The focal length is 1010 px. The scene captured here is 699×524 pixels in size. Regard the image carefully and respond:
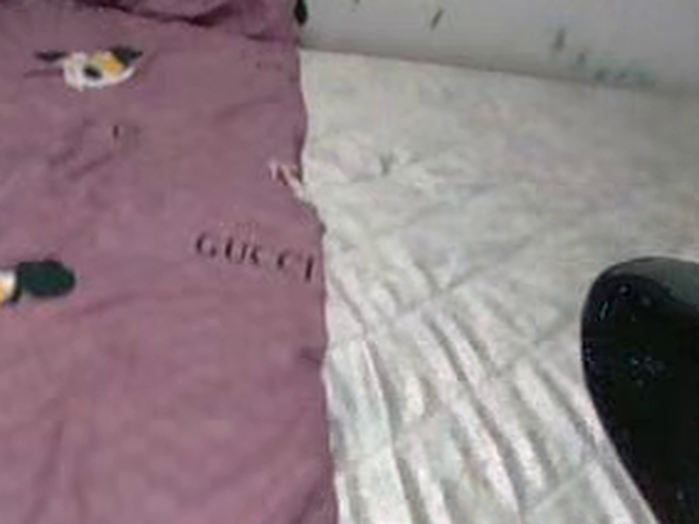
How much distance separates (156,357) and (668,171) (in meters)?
0.771

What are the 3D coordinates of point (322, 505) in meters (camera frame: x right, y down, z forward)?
(-0.017, 0.138, 0.581)

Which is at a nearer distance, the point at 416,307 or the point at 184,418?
the point at 184,418

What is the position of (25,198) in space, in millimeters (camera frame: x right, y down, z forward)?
(-275, -54, 823)

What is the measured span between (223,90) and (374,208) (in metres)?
0.243

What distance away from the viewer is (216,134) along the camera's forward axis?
0.992m

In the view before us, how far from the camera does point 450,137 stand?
47.20 inches

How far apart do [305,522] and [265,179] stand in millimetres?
429

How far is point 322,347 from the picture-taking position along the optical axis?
0.730m

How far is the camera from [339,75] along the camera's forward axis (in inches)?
51.98

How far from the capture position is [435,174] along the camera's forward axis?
3.575 ft

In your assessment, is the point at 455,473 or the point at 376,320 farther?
the point at 376,320

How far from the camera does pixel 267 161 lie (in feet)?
3.145

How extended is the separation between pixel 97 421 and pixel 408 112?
0.733m

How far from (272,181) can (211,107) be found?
17.5 cm

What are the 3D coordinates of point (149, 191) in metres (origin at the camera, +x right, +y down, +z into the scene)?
(-0.178, -0.063, 0.871)

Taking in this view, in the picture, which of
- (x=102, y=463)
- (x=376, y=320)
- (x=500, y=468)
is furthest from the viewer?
(x=376, y=320)

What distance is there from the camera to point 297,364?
69.5cm

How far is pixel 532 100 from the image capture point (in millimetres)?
1382

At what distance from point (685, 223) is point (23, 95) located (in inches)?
27.52

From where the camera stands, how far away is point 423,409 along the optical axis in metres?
0.710

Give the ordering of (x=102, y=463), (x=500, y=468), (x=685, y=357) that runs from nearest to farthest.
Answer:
(x=685, y=357), (x=102, y=463), (x=500, y=468)

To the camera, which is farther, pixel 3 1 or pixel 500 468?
pixel 3 1
